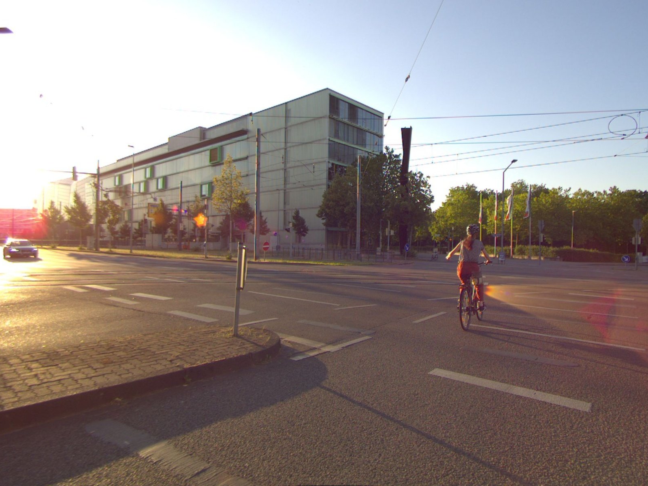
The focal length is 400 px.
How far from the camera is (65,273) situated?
45.8 feet

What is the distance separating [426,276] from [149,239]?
57207 millimetres

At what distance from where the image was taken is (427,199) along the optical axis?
4711 centimetres

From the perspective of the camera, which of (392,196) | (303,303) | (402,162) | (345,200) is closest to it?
(303,303)

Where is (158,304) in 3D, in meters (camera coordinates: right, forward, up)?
(-3.20, 7.83, -1.15)

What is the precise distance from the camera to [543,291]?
394 inches

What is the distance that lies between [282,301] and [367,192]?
46446mm

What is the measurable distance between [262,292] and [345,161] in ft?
152

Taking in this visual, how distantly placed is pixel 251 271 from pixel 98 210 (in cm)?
3689

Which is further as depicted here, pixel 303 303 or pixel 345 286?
pixel 345 286

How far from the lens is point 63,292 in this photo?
31.0ft

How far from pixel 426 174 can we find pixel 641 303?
40794 millimetres

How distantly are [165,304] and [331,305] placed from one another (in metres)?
3.26

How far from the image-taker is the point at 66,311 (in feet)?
23.5

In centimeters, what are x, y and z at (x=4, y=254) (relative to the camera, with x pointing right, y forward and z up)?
(-2377, 3044, -85)

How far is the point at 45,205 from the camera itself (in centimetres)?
5902

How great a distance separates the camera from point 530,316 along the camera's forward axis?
696 centimetres

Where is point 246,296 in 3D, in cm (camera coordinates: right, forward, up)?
(-170, 884, -114)

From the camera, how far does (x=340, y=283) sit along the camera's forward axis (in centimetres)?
1116

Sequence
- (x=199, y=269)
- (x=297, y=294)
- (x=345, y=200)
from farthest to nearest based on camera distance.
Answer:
1. (x=345, y=200)
2. (x=199, y=269)
3. (x=297, y=294)

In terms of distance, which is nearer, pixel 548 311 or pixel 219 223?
pixel 548 311

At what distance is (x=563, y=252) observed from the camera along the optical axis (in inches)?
2023

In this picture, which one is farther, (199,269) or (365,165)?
(365,165)
